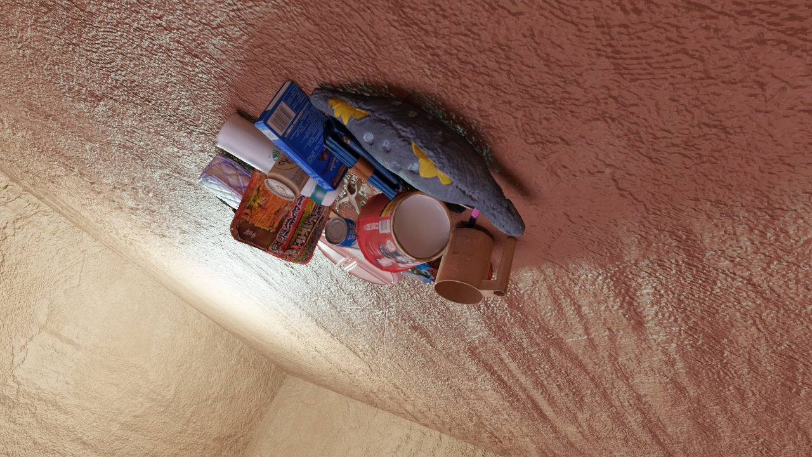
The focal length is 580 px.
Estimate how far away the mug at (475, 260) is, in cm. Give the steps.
Edges: (477, 228), (458, 303)
Actual size across the view ≈ 12.7 cm
Size in pixels = √((477 − 458)² + (303 − 228)²) = 77 px
Distance from the camera = focal length × actual size ÷ size in pixels = 580 × 12.7 ÷ 77 = 95.7 cm
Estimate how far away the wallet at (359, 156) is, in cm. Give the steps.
Edges: (323, 125), (396, 195)
Actual size across the view ≈ 14.8 cm
Size in pixels = √((396 − 323)² + (195 − 125)²) = 101 px
Distance from the camera = focal length × actual size ÷ size in pixels = 580 × 14.8 ÷ 101 = 85.0 cm
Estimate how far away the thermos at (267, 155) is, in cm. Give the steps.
Edges: (220, 129), (332, 203)
Actual size across the view ≈ 23.4 cm
Size in pixels = √((332 − 220)² + (203 − 129)²) = 134 px
Distance from the camera = focal length × actual size ÷ size in pixels = 580 × 23.4 ÷ 134 = 101.3 cm
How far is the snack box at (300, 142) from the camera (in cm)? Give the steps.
Edges: (270, 100), (345, 172)
Actual size across the view ≈ 15.7 cm
Size in pixels = √((345 − 270)² + (172 − 100)²) = 104 px
Distance from the camera = focal length × actual size ÷ size in pixels = 580 × 15.7 ÷ 104 = 87.6 cm
